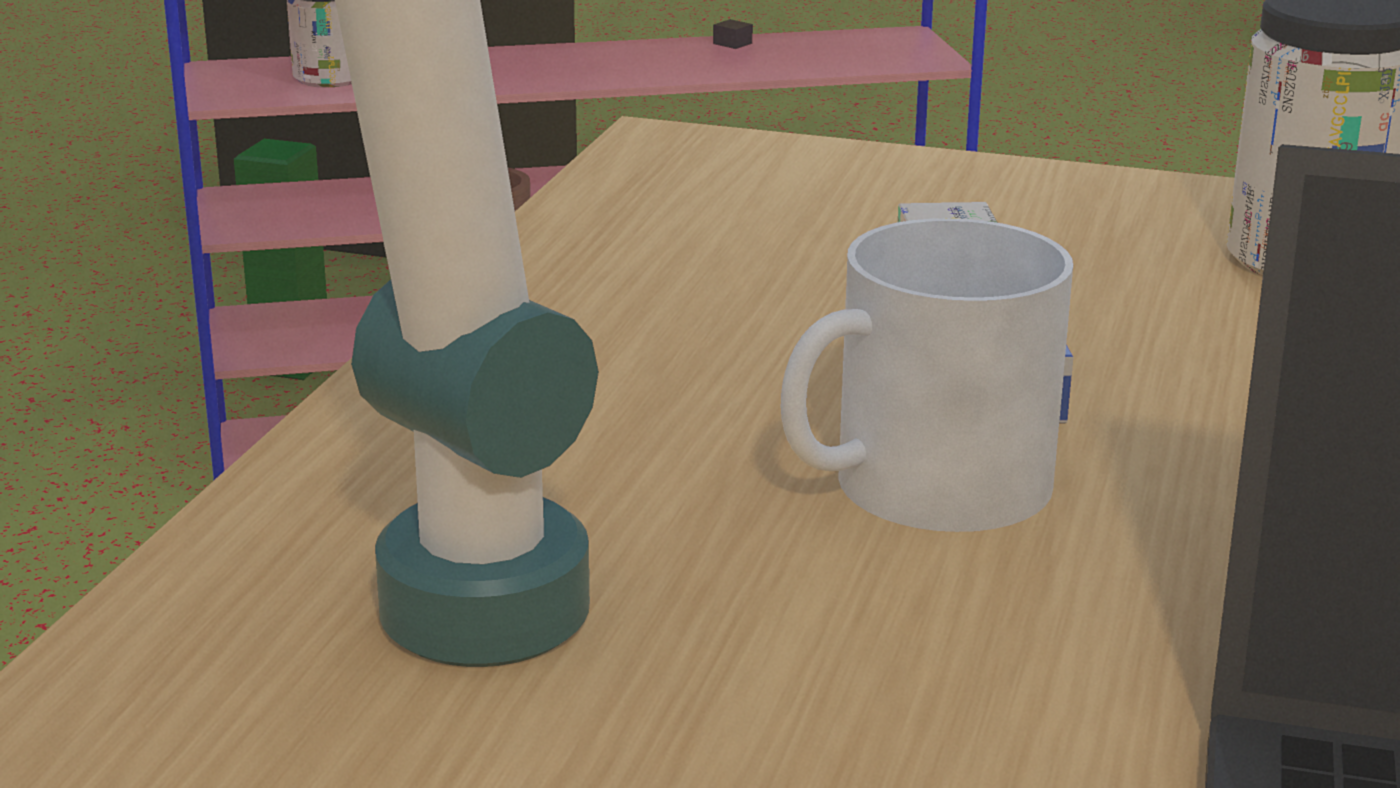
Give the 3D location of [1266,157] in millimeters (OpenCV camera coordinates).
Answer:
(285, -119, 1046)

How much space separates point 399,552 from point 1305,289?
32.2 cm

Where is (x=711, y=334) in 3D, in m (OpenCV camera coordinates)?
(0.006, -0.029, 1.001)

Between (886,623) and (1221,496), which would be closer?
(886,623)

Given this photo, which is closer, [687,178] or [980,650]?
[980,650]

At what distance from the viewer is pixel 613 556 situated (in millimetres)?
805

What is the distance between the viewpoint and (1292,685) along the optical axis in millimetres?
682

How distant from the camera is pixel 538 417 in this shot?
706 mm

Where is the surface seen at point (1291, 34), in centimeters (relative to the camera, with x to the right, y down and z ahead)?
(29.0, -17.6, 101.9)

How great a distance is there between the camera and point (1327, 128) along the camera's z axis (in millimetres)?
1022

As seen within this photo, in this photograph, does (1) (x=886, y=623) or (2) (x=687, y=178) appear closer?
(1) (x=886, y=623)

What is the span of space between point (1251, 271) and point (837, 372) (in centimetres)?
25.8

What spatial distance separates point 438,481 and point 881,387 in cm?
18.9

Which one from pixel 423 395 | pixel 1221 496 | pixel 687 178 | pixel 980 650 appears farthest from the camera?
pixel 687 178

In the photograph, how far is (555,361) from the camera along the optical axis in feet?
2.31

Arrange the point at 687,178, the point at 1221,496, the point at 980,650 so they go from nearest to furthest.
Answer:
the point at 980,650, the point at 1221,496, the point at 687,178

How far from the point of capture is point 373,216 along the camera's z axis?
215.8cm

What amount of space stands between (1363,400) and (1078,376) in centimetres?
29.6

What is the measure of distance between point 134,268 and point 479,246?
2228mm

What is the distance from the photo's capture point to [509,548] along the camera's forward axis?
2.396 ft

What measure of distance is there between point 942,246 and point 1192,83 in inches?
113.61

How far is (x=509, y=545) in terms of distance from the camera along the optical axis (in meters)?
0.73

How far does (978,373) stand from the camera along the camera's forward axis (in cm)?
79.6
